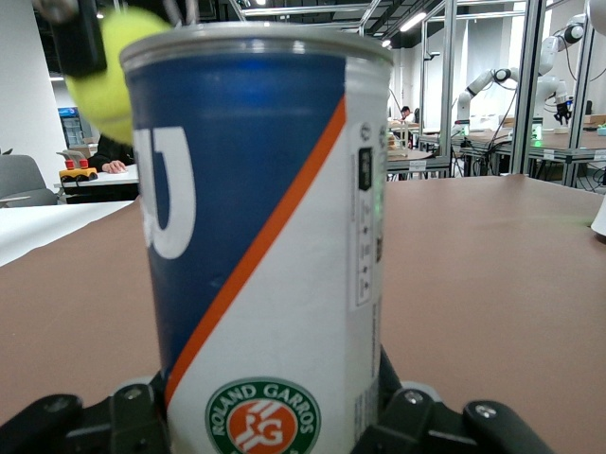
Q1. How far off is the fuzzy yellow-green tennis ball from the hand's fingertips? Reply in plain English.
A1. approx 16.5 centimetres

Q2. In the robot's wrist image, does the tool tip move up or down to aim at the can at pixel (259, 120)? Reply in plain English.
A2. Shift up, then it points at the can.

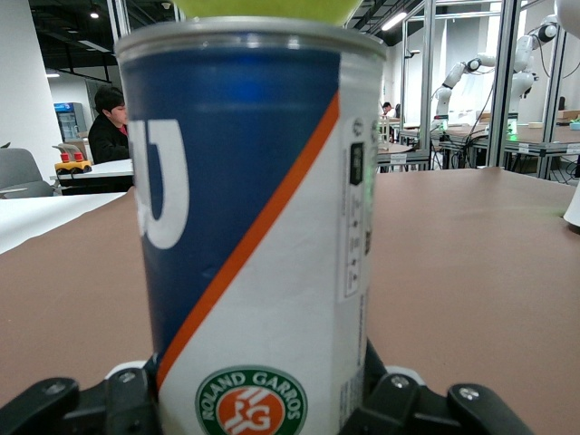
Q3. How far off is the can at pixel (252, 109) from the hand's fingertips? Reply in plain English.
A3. approx 12.5 centimetres

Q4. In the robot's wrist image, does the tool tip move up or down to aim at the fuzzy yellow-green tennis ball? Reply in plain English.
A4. Shift up, then it points at the fuzzy yellow-green tennis ball.

